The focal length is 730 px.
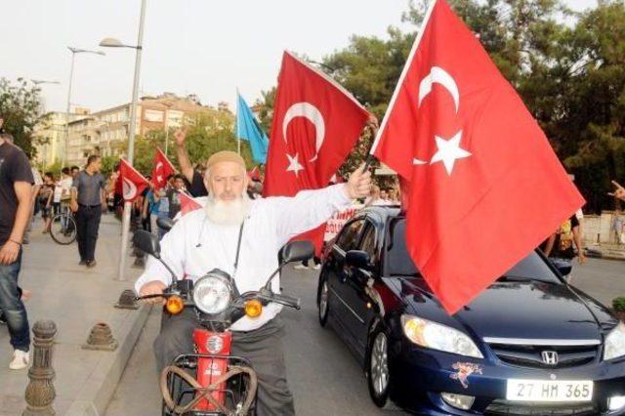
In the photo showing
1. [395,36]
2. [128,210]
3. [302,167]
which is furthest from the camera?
[395,36]

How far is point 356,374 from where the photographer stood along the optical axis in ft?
22.0

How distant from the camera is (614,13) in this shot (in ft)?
103

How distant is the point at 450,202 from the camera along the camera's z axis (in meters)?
4.02

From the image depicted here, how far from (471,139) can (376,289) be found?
228cm

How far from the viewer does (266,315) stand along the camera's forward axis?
3873 mm

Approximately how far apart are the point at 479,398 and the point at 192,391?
2.28m

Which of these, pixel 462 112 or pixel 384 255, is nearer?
pixel 462 112

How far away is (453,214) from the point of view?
157 inches

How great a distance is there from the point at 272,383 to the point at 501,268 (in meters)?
1.34

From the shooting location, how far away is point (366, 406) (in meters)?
5.78

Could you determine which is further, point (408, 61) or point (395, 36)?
point (395, 36)

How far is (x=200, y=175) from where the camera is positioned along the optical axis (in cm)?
998

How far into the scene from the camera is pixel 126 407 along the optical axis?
5.50m

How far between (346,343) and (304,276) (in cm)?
658

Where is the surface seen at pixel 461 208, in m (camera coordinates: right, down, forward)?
(0.82, 0.00, 4.02)

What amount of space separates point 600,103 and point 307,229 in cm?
3239

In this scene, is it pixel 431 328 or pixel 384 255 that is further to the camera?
pixel 384 255

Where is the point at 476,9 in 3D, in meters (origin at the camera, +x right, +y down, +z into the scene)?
(8.42, -10.23, 37.59)

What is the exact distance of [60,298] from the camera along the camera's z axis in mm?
9156

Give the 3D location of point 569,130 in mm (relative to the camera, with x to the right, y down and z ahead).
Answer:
(12085, -3646, 34312)

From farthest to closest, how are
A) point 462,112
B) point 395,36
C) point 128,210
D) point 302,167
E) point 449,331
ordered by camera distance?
point 395,36, point 128,210, point 302,167, point 449,331, point 462,112

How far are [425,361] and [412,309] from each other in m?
0.47
